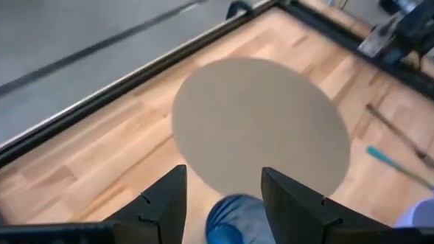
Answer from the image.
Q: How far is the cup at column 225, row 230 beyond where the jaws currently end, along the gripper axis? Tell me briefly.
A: 186 mm.
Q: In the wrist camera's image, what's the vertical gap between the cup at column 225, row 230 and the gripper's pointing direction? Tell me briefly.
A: About 197 mm down.
